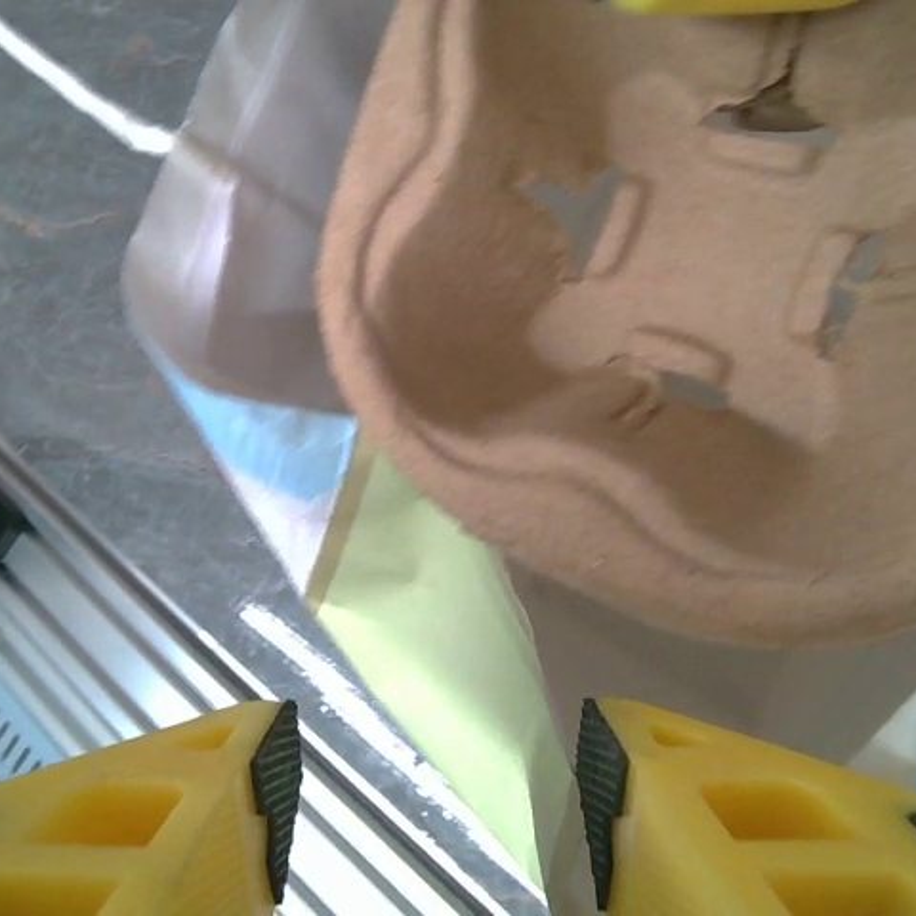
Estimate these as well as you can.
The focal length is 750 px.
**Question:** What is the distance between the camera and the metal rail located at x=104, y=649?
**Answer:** About 41.8cm.

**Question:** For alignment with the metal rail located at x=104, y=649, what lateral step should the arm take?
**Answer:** Left 18.7cm.

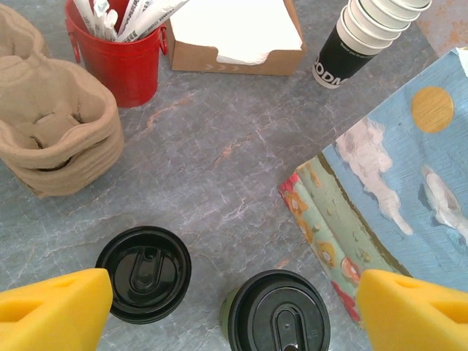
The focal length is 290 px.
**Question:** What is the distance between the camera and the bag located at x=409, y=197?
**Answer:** About 21.7cm.

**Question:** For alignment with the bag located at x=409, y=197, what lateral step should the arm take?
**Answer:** Right 13.3cm.

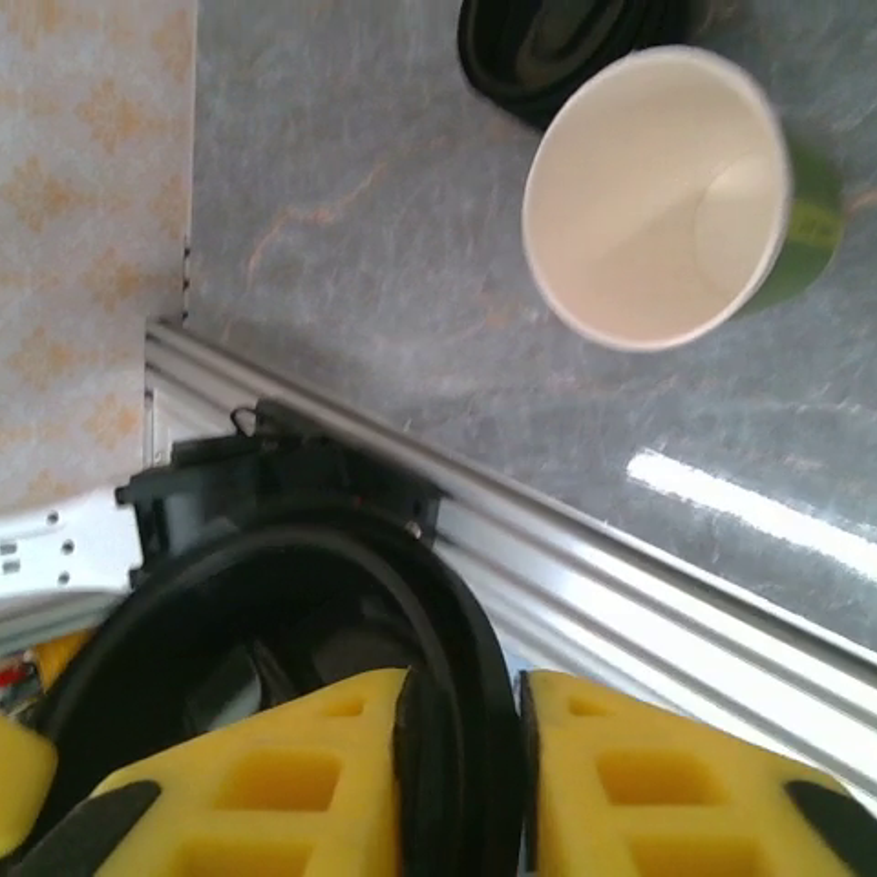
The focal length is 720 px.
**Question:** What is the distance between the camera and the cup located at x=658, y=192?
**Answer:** About 28.5cm.

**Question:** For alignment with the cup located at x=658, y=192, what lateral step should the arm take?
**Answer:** Right 7.6cm.

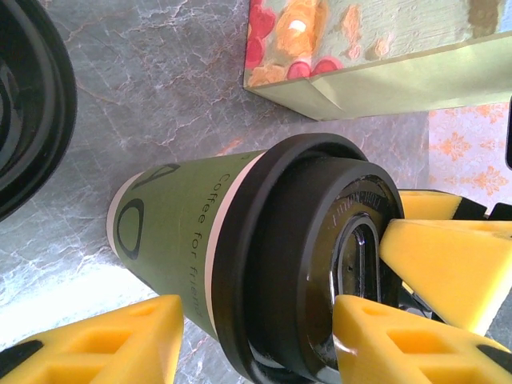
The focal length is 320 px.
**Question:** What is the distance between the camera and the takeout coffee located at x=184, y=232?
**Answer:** About 10.2cm.

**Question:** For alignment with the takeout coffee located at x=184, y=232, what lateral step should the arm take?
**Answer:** Left 2.3cm.

